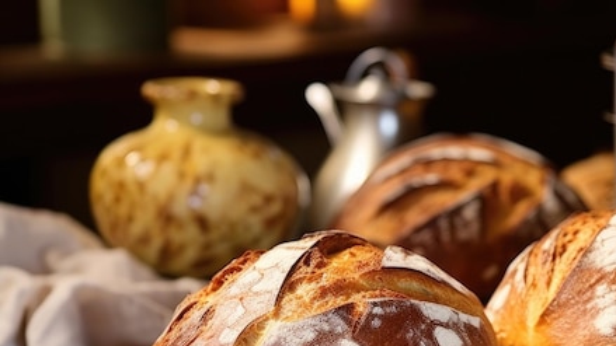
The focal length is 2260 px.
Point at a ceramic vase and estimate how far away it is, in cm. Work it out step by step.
Position in the image: (195, 181)
Endpoints: (91, 173), (308, 192)
Apparent size = √((308 − 91)² + (192 − 173)²) = 218 px
Actual size ≈ 18.2 cm
Depth = focal length × actual size ÷ apparent size = 2260 × 18.2 ÷ 218 = 188.7 cm
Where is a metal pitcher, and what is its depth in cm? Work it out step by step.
Position in the image: (362, 125)
Endpoints: (309, 230), (397, 53)
Apparent size = √((397 − 309)² + (230 − 53)²) = 198 px
Actual size ≈ 17.8 cm
Depth = focal length × actual size ÷ apparent size = 2260 × 17.8 ÷ 198 = 203.2 cm
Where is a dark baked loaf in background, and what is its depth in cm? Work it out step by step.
Position in the image: (459, 203)
Endpoints: (341, 209), (583, 203)
Apparent size = √((583 − 341)² + (209 − 203)²) = 242 px
Actual size ≈ 20.0 cm
Depth = focal length × actual size ÷ apparent size = 2260 × 20.0 ÷ 242 = 186.8 cm
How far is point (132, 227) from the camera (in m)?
1.90
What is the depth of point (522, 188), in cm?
188.3
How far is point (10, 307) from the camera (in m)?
1.74
